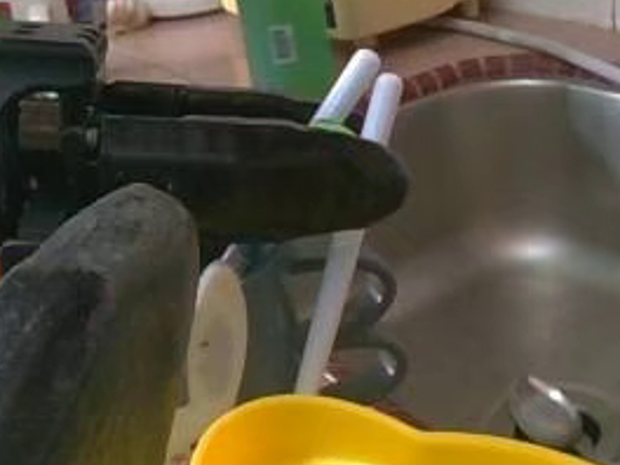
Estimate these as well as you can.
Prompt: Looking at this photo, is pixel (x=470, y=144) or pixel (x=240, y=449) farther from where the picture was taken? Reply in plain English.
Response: Measured from the camera, the farther of pixel (x=470, y=144) and pixel (x=240, y=449) is pixel (x=470, y=144).

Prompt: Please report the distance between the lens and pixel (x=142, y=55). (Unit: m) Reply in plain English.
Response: From where the picture was taken, pixel (x=142, y=55) is about 0.854 m away.

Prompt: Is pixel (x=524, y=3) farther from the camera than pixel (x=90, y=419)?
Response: Yes

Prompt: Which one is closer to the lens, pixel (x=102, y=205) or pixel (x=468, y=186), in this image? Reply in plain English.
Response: Of the two, pixel (x=102, y=205) and pixel (x=468, y=186), the one nearest the camera is pixel (x=102, y=205).

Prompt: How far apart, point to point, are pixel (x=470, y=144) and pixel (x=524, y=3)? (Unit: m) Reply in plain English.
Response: A string stretched from pixel (x=470, y=144) to pixel (x=524, y=3) would measure 0.172 m.

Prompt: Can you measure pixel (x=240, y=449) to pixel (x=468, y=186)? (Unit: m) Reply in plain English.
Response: The real-world distance between pixel (x=240, y=449) and pixel (x=468, y=186) is approximately 0.518 m.

